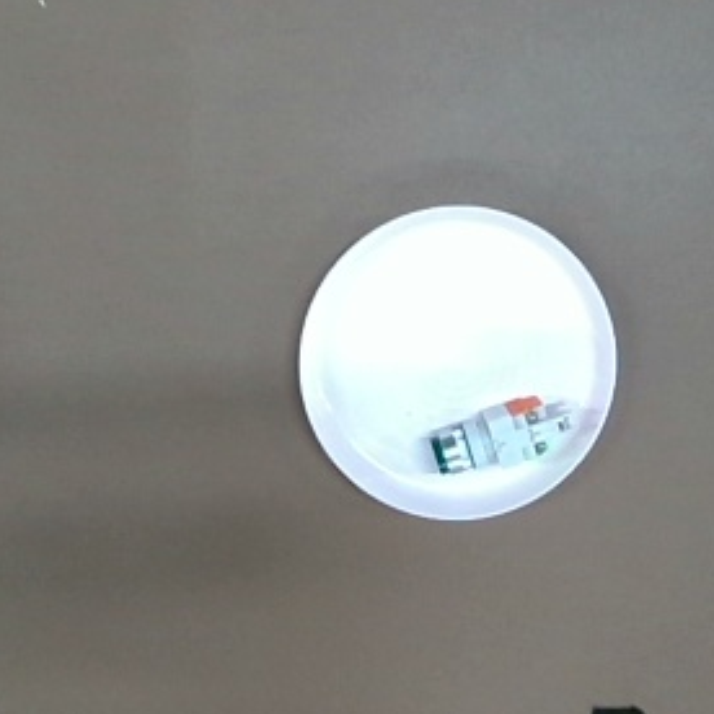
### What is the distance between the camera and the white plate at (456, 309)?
Maybe 0.589 metres.

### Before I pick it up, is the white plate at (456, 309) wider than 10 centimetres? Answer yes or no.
yes

